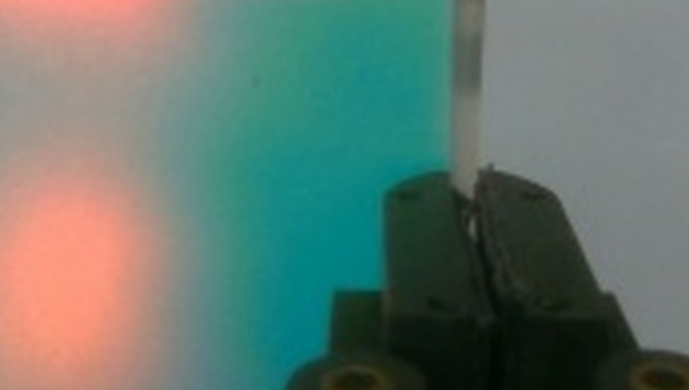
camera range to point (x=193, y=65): 8.3 cm
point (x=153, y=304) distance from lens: 8.8 cm
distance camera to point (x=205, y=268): 8.8 cm
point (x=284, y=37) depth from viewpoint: 8.2 cm
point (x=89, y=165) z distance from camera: 8.5 cm
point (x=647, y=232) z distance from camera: 22.5 cm
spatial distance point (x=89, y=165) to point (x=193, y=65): 1.4 cm
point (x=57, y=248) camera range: 8.7 cm
